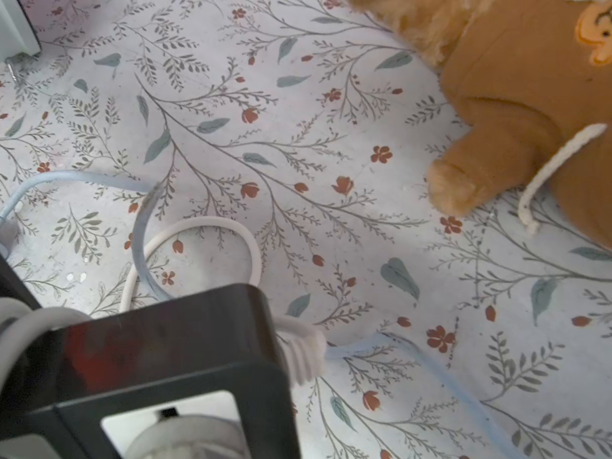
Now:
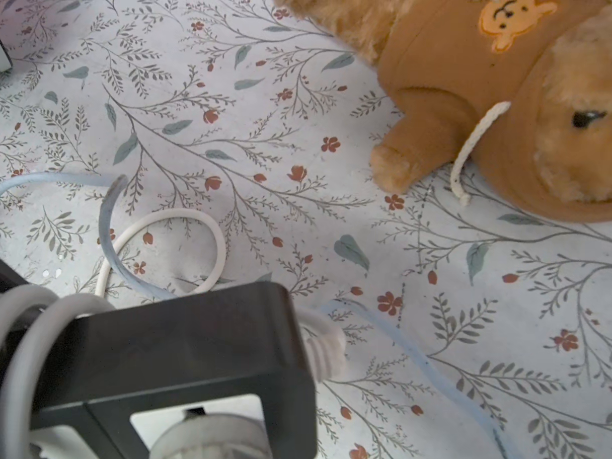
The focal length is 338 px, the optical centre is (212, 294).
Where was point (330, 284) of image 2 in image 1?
[375, 312]
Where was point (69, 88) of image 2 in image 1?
[100, 76]
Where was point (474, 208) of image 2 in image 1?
[543, 238]
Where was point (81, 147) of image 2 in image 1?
[110, 142]
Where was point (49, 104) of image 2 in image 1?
[78, 93]
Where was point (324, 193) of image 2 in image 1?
[372, 209]
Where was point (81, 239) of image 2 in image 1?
[107, 243]
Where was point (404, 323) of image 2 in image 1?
[455, 363]
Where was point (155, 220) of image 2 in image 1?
[186, 227]
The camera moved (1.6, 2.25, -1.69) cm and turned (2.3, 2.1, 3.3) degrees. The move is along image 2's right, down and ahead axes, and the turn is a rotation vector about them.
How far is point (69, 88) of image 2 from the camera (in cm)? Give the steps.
Match in image 1: (100, 76)
Lens distortion: small, but non-square pixels can throw off triangulation
Depth ≈ 38.1 cm
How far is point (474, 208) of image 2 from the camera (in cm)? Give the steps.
Match in image 1: (543, 238)
Lens distortion: small
With the camera's turn undone = (543, 238) rotated by (-2.3, -2.1, -3.3) degrees = (514, 236)
Shift in x = 514 - 474 = 40 px
Pixels from centre = 514 - 212 = 302 px
Depth = (focal length · move right - pixels from centre · move ahead) / shift = (338 · 1.6 - 302 · (-1.69)) / 40 = (540.8 - (-510.38)) / 40 = 1051.18 / 40 = 26.3 cm
